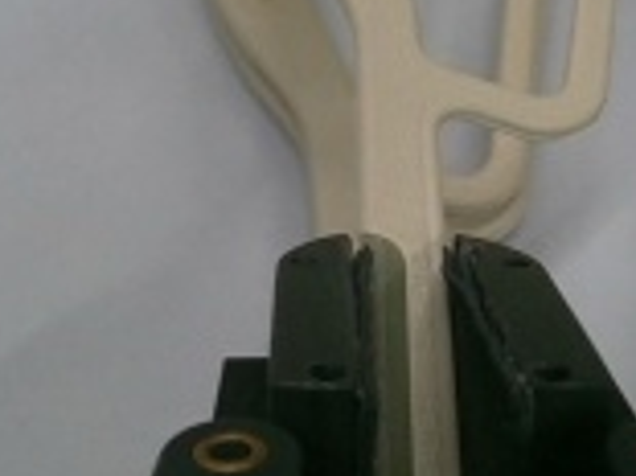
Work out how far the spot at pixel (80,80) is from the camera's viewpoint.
Roughly 164 mm from the viewpoint.
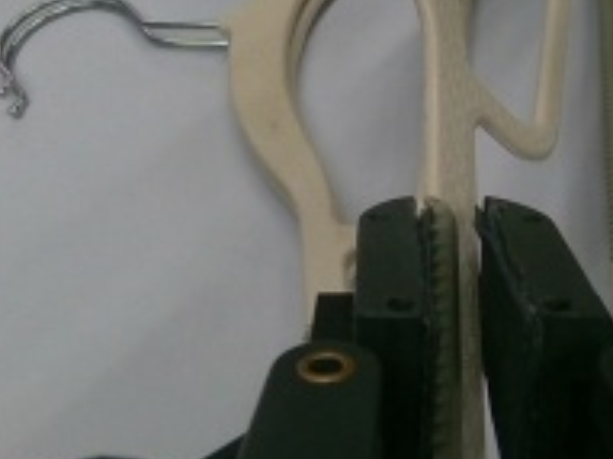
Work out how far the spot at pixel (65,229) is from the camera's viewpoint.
Roughly 207 mm from the viewpoint.
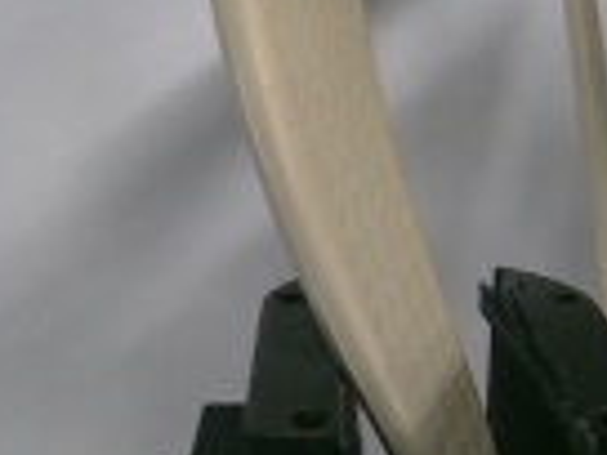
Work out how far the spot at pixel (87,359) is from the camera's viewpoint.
Roughly 126 mm from the viewpoint.
